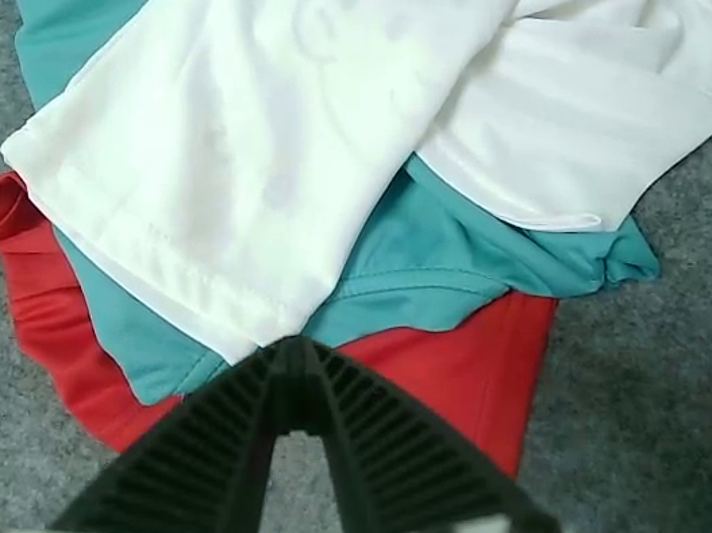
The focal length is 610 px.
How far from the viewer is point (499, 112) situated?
24.1 centimetres

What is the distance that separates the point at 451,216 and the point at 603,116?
2.80 inches

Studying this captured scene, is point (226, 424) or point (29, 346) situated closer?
point (226, 424)

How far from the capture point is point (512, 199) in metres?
0.238

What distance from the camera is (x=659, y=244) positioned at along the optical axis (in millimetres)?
256

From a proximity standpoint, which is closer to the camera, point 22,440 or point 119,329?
point 119,329

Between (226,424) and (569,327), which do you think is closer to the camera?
(226,424)

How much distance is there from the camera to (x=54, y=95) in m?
0.265

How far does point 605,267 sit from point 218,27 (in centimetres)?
18.1

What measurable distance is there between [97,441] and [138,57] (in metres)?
0.165

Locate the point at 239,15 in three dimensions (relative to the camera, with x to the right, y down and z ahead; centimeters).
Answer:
(-4.7, -10.2, 24.5)

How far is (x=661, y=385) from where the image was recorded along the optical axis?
24.6cm

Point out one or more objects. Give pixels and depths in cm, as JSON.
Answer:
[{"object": "white shirt", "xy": [316, 87], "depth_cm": 24.1}]

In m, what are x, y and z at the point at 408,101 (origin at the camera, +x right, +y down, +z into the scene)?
(0.020, -0.063, 0.233)

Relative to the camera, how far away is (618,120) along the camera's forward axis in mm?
244

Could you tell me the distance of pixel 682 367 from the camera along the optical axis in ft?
0.808

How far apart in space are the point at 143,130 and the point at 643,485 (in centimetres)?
23.8

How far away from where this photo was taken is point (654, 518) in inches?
9.34
